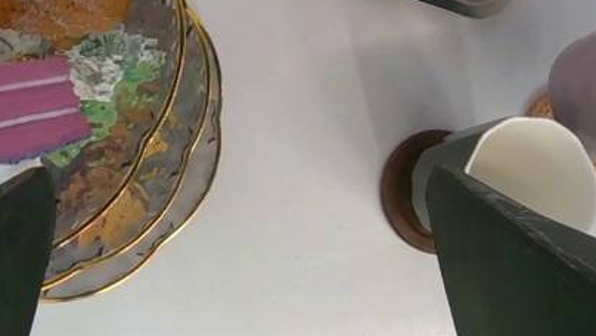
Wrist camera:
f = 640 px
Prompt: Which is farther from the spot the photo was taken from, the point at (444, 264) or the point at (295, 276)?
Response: the point at (295, 276)

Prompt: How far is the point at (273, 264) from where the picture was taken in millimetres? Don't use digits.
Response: four hundred fifty millimetres

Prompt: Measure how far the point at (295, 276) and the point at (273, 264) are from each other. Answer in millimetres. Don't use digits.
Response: eighteen millimetres

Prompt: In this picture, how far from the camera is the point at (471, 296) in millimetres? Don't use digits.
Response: one hundred twenty-eight millimetres

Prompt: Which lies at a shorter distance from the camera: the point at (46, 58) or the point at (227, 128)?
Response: the point at (46, 58)

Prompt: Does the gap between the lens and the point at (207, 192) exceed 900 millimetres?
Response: nope

